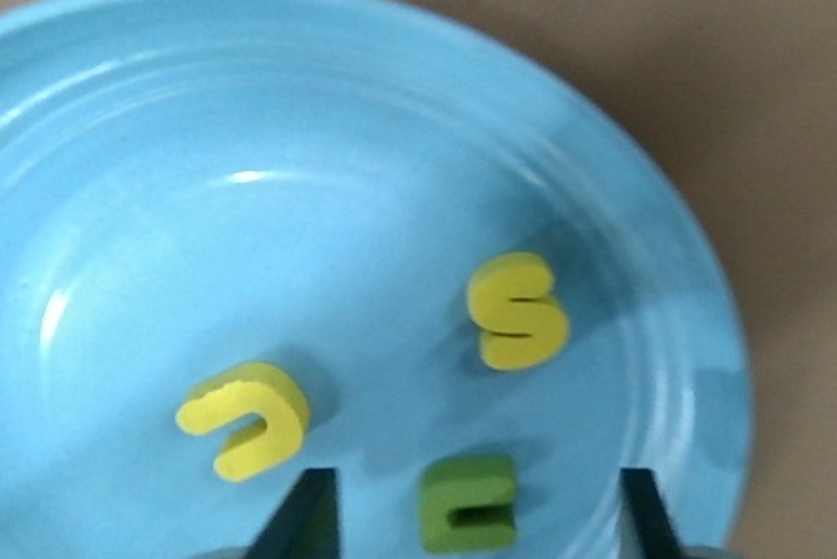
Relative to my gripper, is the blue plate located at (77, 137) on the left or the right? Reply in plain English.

With the gripper as reference, the blue plate located at (77, 137) sits to the left.

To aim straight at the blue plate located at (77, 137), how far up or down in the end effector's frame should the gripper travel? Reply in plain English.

From the hand camera's perspective, the blue plate located at (77, 137) is offset from the gripper centerline by 8.0 cm up.

